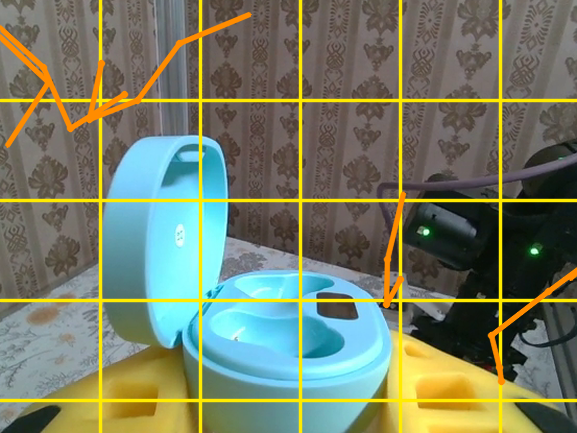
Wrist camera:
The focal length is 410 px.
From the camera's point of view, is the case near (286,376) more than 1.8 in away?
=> yes
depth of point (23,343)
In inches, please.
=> Point (23,343) sits about 20.2 in away.
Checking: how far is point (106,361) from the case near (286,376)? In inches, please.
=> ~20.4 in
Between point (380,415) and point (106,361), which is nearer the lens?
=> Point (380,415).
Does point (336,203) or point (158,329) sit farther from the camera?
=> It would be point (336,203).
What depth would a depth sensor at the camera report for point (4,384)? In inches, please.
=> Depth: 17.9 in.
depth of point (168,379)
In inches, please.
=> Point (168,379) sits about 2.7 in away.
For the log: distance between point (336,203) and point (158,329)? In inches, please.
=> Straight line: 28.1 in.
